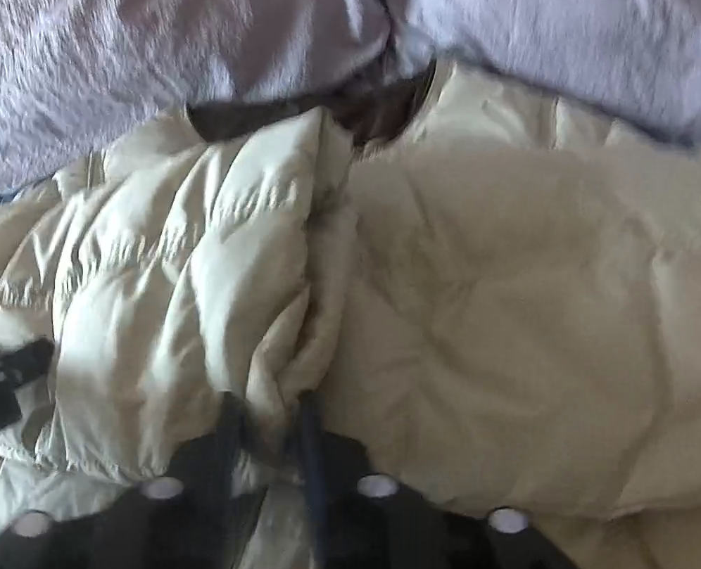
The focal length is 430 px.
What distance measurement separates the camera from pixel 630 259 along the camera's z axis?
0.14 meters

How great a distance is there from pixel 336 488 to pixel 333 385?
0.189ft

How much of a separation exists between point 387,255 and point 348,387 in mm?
58

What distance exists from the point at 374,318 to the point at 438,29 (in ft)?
0.67

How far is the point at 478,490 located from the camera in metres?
0.12

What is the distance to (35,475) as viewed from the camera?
0.470ft

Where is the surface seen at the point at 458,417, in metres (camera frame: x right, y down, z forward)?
(0.036, 0.042, 0.132)

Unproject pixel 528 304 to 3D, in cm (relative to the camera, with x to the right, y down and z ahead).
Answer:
(6.6, 0.7, 15.0)

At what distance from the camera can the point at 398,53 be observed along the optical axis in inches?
11.02

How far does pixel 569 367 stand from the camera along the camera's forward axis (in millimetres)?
132

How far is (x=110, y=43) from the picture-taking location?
0.23 metres

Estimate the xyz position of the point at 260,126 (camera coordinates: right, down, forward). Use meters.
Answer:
(-0.063, -0.117, 0.300)

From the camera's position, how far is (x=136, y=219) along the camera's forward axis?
0.17 meters

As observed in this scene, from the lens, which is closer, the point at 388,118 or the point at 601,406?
the point at 601,406

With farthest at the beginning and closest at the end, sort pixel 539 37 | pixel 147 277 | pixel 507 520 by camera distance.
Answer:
pixel 539 37, pixel 147 277, pixel 507 520

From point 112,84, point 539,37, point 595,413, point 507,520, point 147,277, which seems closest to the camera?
point 507,520

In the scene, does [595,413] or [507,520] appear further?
[595,413]

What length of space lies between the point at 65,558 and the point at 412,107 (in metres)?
0.29

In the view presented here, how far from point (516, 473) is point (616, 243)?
0.10 metres

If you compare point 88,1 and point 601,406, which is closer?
point 601,406

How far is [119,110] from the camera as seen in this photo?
268 millimetres

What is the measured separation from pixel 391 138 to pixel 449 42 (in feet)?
0.25

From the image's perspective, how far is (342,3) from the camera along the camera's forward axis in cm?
24.8
